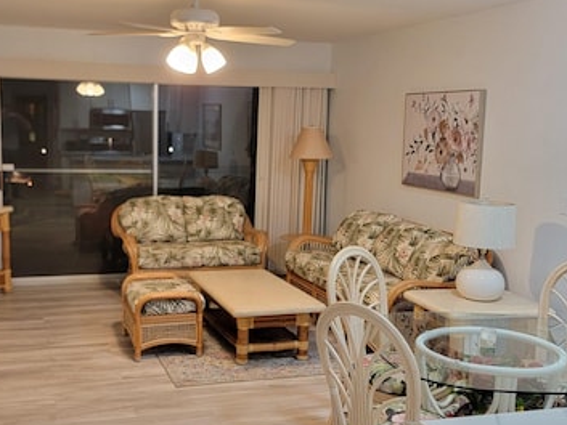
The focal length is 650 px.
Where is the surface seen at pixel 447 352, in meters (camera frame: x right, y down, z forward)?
(0.62, 0.53, 2.57)

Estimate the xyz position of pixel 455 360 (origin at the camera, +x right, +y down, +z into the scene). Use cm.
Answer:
(62, 54, 246)

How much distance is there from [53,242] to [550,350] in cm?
474

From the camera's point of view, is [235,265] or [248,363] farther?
[235,265]

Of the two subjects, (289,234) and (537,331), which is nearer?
(537,331)

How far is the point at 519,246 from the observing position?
173 inches

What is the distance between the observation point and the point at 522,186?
435 cm

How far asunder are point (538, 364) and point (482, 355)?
0.19 metres

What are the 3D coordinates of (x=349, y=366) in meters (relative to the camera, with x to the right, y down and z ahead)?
(0.21, 0.51, 2.19)

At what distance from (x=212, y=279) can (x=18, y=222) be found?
2338 millimetres

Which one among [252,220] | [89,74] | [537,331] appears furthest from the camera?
[252,220]

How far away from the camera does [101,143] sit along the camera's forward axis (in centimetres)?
605

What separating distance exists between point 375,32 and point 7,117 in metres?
3.40

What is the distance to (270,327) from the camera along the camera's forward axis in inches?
177

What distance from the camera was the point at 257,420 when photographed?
338 centimetres

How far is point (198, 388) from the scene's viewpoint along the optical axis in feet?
12.3

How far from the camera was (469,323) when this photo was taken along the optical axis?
3.02 meters

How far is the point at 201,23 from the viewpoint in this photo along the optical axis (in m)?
3.75

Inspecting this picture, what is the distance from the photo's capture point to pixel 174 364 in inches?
161

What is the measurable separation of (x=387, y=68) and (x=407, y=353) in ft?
13.9

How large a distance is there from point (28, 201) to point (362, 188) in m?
3.14

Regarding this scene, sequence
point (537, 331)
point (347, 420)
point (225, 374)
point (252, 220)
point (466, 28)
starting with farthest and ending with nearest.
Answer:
point (252, 220) > point (466, 28) > point (225, 374) > point (537, 331) > point (347, 420)

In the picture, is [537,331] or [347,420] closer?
[347,420]
